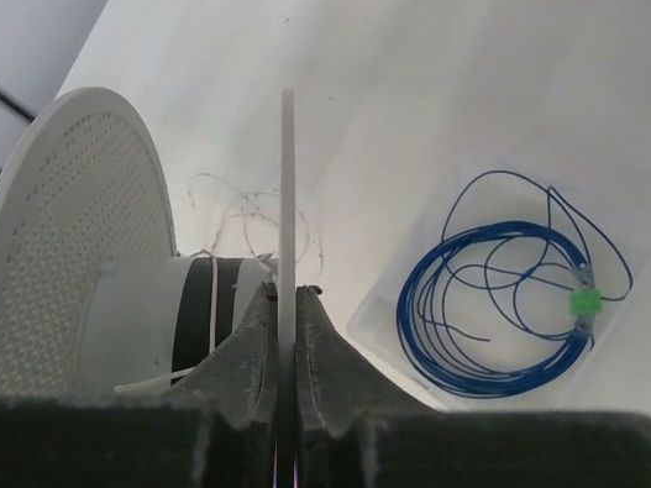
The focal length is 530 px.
Tell me how much more distant the spot at pixel (530, 12) is than the spot at pixel (592, 240). Measure in cm. Use a full sentence.
Answer: The front-to-back separation from the spot at pixel (592, 240) back to the spot at pixel (530, 12) is 7.6 cm.
Based on this photo, what's the distance between the spot at pixel (471, 392) and the spot at pixel (592, 240)? Measure in cm. Use a full sentence.
Answer: In the real scene, the spot at pixel (471, 392) and the spot at pixel (592, 240) are separated by 14.1 cm, point to point.
I'd like to know which is nearer the camera: the spot at pixel (177, 227) or the spot at pixel (26, 215). Use a full sentence.
Answer: Of the two, the spot at pixel (177, 227) and the spot at pixel (26, 215), the one nearest the camera is the spot at pixel (26, 215).
How far is the spot at pixel (461, 376) from where the picture was taken? Measure in cm. Use a full sentence.
Answer: The spot at pixel (461, 376) sits 40.5 cm from the camera.
Estimate depth: the spot at pixel (428, 268). Measure in cm. Use a full sentence.
Answer: Along the camera's viewing axis, the spot at pixel (428, 268) is 44.1 cm out.
